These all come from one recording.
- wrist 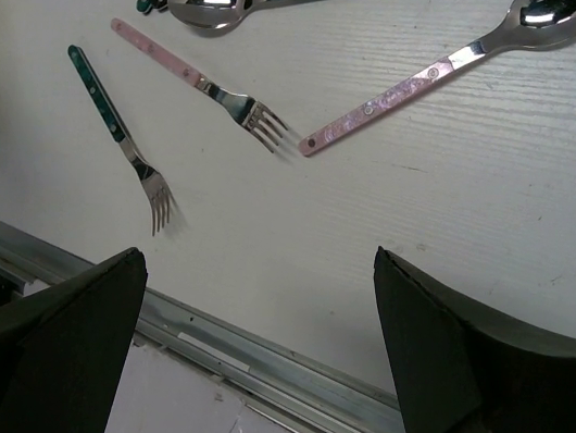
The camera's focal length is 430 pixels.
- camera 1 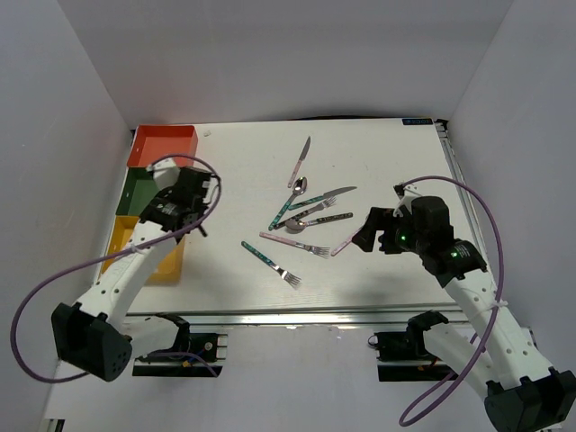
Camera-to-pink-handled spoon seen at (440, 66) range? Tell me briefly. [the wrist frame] Its depth is about 0.266 m.
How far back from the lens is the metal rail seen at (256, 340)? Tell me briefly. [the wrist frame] Roughly 0.351 m.
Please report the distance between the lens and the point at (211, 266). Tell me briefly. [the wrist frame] Roughly 0.359 m.
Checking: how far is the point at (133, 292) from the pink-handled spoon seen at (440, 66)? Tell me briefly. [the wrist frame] Roughly 0.229 m.
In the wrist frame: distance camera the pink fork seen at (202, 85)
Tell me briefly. I'd estimate 0.345 m.
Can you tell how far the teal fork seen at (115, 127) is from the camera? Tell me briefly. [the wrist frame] Roughly 0.382 m from the viewpoint.
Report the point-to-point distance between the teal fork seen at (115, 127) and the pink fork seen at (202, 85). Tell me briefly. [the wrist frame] Approximately 0.098 m.
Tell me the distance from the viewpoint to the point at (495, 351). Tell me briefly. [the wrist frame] It's roughly 0.069 m from the lens.
